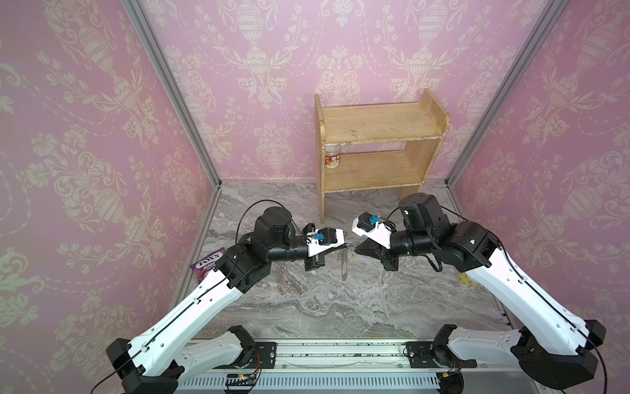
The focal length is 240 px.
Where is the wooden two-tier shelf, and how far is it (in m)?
(404, 172), 0.971 m
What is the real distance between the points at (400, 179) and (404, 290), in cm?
41.1
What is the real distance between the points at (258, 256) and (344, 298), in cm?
47.5
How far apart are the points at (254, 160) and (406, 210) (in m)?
0.888
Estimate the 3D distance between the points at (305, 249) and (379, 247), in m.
0.168
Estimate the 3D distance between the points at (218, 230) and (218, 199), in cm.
20.1
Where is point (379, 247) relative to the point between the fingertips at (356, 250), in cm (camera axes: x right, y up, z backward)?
4.3, 2.0, 6.9
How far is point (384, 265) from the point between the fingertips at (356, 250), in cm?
8.7
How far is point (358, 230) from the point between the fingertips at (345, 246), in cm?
9.5
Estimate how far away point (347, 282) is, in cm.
90.2
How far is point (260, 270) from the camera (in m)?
0.465
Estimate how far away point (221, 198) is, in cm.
117.5
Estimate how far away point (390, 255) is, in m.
0.539
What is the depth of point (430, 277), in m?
0.911
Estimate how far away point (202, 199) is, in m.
1.159
